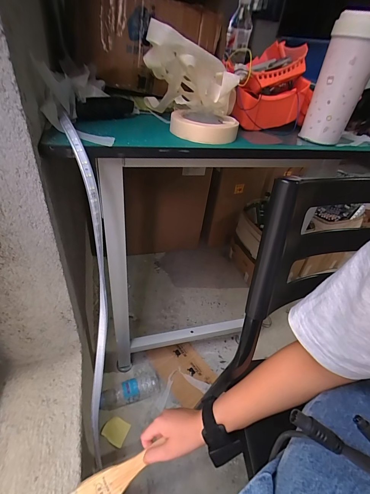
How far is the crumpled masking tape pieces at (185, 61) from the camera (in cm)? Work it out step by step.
Edge pixels: (160, 21), (160, 113)
Real size ~ 15.2 cm
Size in the image = 113 - 21 = 92 px
Focal length ~ 260 px
Distance = focal length * real size / size in the image = 260 * 15.2 / 92 = 43.0 cm
